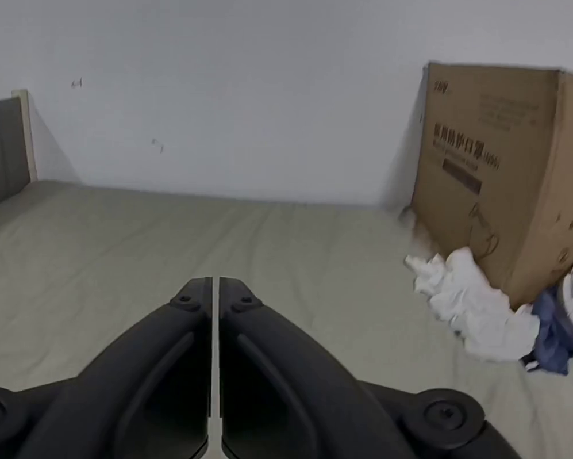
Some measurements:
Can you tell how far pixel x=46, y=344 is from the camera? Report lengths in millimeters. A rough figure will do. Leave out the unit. 443
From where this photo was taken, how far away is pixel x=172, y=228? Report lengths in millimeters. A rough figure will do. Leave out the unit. 876
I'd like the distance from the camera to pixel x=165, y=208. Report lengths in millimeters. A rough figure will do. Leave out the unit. 984
